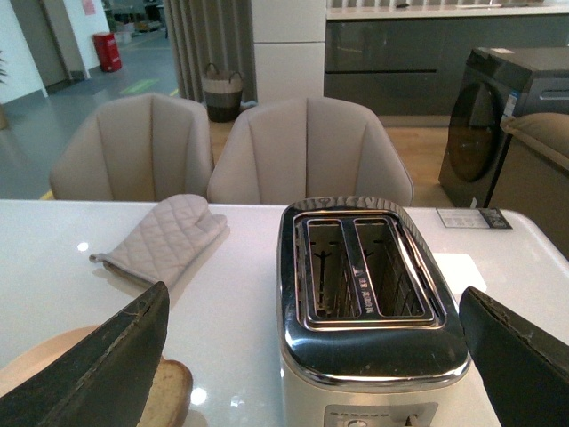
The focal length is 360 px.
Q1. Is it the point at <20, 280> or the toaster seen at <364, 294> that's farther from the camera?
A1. the point at <20, 280>

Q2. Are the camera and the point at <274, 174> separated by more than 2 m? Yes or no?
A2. no

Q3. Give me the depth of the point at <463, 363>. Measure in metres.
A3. 0.254 m

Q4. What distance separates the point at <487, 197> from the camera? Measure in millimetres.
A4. 1821 mm

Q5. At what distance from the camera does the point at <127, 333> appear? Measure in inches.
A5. 3.0 in

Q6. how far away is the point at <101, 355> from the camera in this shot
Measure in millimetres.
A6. 70 mm

